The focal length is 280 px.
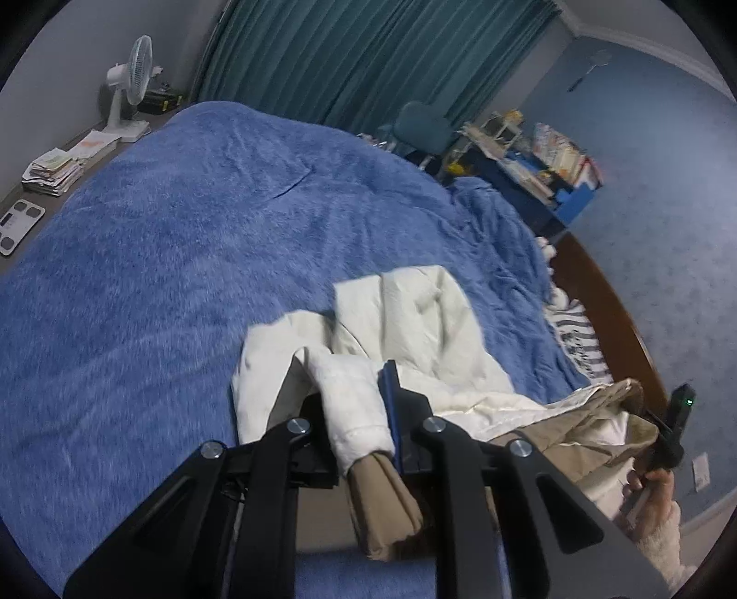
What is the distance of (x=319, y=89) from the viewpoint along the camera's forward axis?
1.725m

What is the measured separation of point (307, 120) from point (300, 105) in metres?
0.149

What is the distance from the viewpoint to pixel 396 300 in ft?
1.289

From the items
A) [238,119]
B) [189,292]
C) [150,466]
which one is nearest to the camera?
[150,466]

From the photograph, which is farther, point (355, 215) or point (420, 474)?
point (355, 215)

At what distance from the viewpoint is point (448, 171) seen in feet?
7.502

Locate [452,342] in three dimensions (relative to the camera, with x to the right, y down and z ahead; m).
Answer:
(0.125, 0.058, 0.401)

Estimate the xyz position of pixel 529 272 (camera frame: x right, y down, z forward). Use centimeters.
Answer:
(61.6, -11.2, 95.0)

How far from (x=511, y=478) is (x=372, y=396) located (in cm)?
5.4

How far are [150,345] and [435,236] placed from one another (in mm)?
803

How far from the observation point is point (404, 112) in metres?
1.188

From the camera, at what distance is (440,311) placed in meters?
0.436

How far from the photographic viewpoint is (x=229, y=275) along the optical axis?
0.408 meters

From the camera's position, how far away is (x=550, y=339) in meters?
0.800

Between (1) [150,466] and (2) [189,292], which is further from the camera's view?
(2) [189,292]

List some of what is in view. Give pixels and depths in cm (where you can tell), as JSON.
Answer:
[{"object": "blue blanket", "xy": [184, 258], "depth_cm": 36.7}, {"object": "fan", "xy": [134, 79]}, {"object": "scale", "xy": [16, 224]}, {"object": "wooden headboard", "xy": [613, 314]}, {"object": "cluttered desk", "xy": [530, 157], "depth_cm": 152.6}, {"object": "cream padded jacket", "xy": [415, 314], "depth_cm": 39.5}]

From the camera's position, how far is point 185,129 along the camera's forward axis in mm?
553

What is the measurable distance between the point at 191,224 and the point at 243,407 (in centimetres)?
32.1
